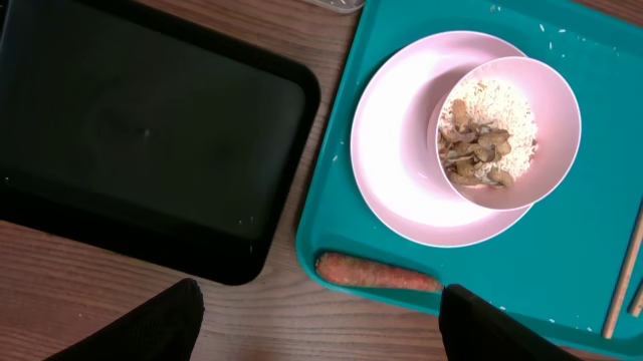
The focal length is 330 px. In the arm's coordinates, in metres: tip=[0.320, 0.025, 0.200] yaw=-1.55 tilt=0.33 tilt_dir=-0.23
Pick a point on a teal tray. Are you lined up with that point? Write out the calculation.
Teal tray: pixel (541, 270)
Going straight down, the gripper lands at: (302, 188)
Error right in the image ~ 0.241 m
Error up in the image ~ -0.086 m
Image right, in the arm's axes = (cos(yaw), sin(yaw)) = (cos(-1.55), sin(-1.55)) = (0.021, -1.000)
Image up, in the arm's axes = (-sin(yaw), cos(yaw)) = (1.000, 0.021)
Move = error right * image right + error up * image up = 0.241 * (0.021, -1.000) + (-0.086) * (1.000, 0.021) = (-0.081, -0.243) m
Goal = tip + move = (0.320, 0.025) + (-0.081, -0.243) = (0.239, -0.218) m
Length of the move = sqrt((-0.081)**2 + (-0.243)**2) = 0.256 m
Lined up (within 0.02 m)? 0.256 >= 0.02, so no
